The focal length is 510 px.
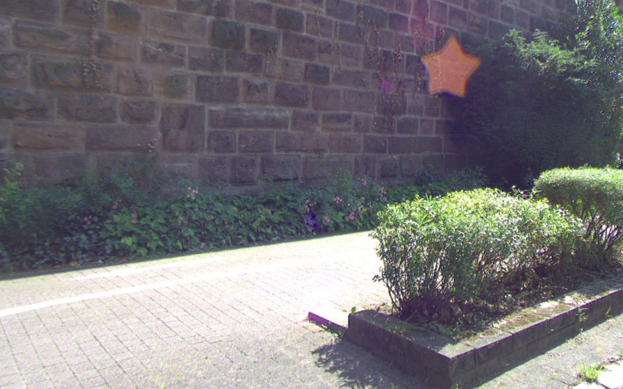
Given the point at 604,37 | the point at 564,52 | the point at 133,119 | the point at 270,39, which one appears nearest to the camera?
the point at 133,119

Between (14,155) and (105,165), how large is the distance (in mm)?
1002

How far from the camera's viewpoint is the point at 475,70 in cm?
1045

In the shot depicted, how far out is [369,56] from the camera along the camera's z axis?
944 centimetres

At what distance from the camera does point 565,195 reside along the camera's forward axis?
4.81 m

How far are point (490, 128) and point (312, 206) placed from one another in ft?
17.2

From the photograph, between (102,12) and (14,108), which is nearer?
(14,108)

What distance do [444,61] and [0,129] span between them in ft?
26.9

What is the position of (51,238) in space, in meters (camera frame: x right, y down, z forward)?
(-2.65, 0.42, 5.50)

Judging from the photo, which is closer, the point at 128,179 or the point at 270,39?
the point at 128,179

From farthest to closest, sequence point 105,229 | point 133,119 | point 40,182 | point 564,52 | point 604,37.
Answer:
point 604,37 > point 564,52 > point 133,119 > point 40,182 > point 105,229

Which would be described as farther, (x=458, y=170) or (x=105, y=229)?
(x=458, y=170)

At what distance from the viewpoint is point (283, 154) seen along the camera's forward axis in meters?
8.51

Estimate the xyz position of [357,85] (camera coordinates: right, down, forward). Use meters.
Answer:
(0.87, -1.96, 9.44)

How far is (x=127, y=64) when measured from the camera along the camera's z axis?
6.90 m

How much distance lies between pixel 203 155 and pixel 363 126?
320cm

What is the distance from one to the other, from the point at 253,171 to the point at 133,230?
2.63 meters

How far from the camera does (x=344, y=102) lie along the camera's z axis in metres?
9.18

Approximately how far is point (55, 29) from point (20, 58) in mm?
514

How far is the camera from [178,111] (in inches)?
290

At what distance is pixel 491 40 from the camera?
1065 cm

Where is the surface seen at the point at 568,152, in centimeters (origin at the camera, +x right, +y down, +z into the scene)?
(579, -89, 1116)

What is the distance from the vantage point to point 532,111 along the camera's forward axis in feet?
34.8
